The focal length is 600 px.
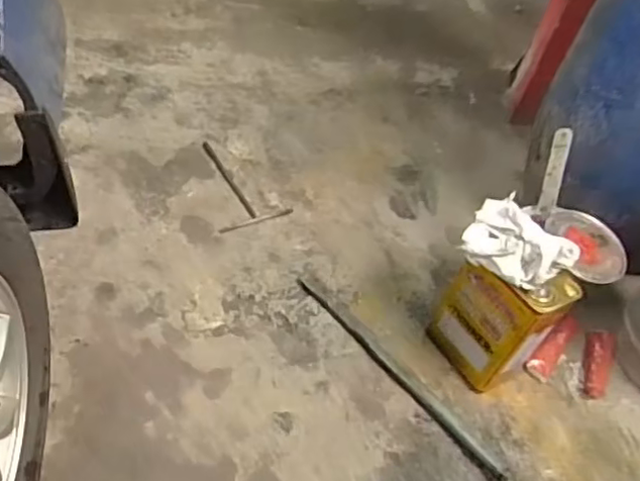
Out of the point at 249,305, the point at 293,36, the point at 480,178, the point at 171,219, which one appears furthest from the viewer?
the point at 293,36

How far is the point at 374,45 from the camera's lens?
2.10 metres

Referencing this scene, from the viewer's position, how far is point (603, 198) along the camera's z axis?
129.4 cm

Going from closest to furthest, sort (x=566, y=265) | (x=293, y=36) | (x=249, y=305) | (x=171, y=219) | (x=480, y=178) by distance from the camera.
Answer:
1. (x=566, y=265)
2. (x=249, y=305)
3. (x=171, y=219)
4. (x=480, y=178)
5. (x=293, y=36)

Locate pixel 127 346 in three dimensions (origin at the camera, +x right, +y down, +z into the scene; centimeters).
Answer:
(-38.0, 20.7, 114.2)

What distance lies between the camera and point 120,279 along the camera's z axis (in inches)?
49.61

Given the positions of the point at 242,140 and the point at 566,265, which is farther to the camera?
the point at 242,140

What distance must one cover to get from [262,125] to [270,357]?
75.3cm

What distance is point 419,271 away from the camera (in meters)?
1.43

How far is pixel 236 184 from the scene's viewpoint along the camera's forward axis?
5.037ft

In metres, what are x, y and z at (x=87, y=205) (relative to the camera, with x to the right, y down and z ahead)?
(-0.559, -0.085, 1.408)

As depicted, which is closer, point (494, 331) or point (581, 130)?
point (494, 331)

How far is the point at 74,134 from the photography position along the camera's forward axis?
158.7 cm

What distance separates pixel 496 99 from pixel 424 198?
1.443 feet

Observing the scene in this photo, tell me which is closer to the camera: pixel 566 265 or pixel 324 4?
pixel 566 265

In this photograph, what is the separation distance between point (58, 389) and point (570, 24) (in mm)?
1340

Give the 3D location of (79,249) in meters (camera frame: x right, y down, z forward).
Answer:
(-0.540, 0.018, 1.303)

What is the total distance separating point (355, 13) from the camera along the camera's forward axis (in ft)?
7.35

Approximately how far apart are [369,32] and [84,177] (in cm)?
114.3

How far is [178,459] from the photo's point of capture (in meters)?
0.99

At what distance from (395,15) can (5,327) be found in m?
1.90

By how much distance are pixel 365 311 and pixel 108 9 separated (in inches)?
59.13

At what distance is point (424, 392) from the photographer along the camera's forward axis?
46.84 inches
